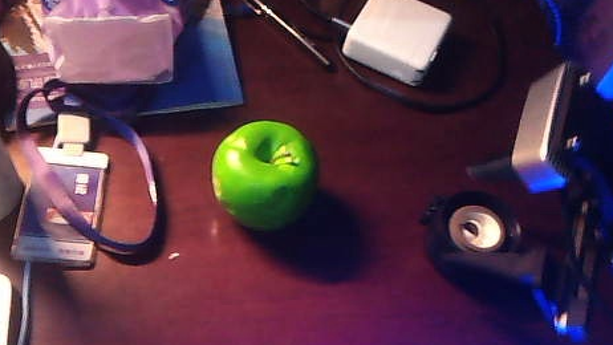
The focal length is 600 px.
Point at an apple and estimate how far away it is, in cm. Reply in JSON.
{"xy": [264, 163], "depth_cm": 43.3}
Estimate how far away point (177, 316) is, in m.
0.45
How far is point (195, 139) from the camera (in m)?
0.52
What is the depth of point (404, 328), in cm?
45.2
